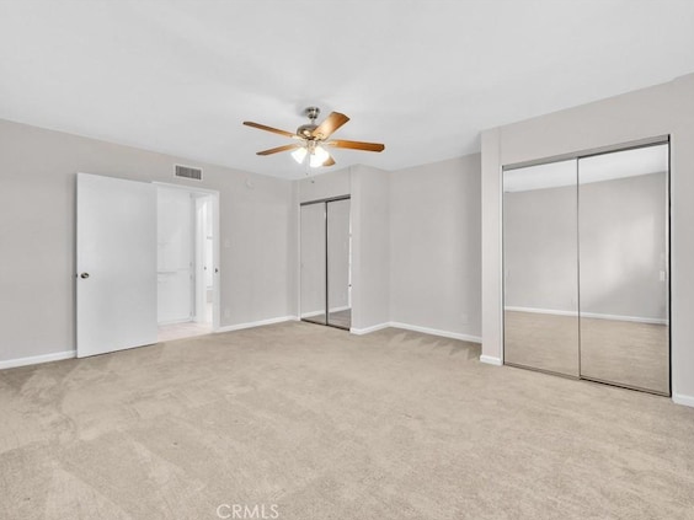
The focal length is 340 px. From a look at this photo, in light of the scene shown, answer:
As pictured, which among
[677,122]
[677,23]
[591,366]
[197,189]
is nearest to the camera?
[677,23]

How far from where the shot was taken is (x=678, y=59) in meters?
2.55

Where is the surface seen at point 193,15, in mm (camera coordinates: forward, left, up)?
(1961, 908, 1447)

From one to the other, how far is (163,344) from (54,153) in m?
2.60

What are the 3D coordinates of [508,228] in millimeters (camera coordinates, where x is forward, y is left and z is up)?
(3741, -1748, 348)

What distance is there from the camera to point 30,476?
1.74 meters

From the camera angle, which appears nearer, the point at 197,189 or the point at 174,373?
the point at 174,373

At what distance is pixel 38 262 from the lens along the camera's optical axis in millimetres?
3585

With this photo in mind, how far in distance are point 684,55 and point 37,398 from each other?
561cm

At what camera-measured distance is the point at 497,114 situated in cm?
343

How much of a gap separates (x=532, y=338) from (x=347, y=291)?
2.77m

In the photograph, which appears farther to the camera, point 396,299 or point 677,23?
point 396,299

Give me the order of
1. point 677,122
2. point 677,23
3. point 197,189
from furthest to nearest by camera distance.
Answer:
point 197,189 > point 677,122 > point 677,23

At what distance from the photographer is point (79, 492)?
164 cm

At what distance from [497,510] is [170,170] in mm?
5053

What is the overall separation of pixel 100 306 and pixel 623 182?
5.67m

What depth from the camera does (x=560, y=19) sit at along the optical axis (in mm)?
2077

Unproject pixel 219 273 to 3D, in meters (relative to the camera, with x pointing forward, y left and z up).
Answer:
(5.20, 1.99, -0.21)

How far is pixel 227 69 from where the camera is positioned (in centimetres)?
252

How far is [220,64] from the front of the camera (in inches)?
96.5

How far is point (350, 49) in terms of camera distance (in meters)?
2.30

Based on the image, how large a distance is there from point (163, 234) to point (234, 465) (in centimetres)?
518

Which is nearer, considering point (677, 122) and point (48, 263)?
point (677, 122)
